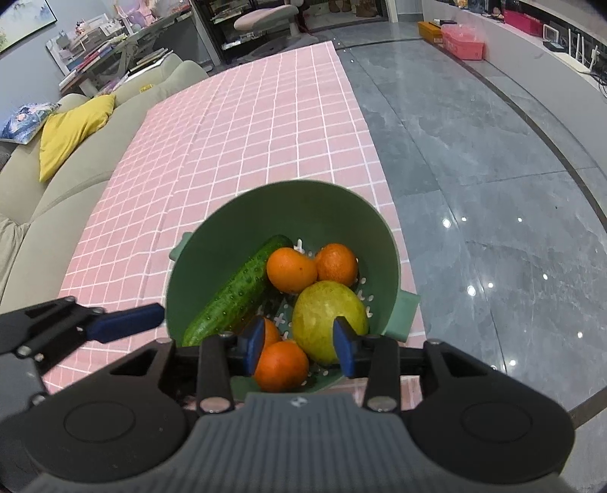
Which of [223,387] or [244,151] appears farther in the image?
[244,151]

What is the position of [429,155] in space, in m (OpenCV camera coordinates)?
(0.453, -0.348, 0.866)

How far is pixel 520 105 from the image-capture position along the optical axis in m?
0.885

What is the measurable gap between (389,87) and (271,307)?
4.422ft

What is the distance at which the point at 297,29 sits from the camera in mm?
1655

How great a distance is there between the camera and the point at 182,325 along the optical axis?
0.741 ft

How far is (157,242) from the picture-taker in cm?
39.7

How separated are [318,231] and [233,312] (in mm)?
121

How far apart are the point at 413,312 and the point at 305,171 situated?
0.883 ft

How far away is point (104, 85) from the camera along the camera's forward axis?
126.4 cm

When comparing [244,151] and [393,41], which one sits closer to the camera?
[244,151]

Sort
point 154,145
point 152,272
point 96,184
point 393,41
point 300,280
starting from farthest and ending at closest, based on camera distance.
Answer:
point 393,41 > point 96,184 > point 154,145 > point 152,272 > point 300,280

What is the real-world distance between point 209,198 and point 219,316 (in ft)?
0.812

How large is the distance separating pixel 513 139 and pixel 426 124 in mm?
373

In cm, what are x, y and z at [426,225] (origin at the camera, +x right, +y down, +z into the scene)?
(35.8, -8.6, 73.5)

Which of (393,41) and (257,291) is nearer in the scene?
(257,291)

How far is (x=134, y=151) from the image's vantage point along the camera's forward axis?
2.086 ft

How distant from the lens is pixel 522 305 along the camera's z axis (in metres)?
0.536

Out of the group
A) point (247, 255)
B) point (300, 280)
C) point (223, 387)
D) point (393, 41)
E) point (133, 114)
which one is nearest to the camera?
point (223, 387)

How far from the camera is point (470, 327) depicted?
56.2 cm

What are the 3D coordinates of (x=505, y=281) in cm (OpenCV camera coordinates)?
(53.0, 6.4, 58.2)

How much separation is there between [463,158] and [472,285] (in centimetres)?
47.8

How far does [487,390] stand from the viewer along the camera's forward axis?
5.4cm
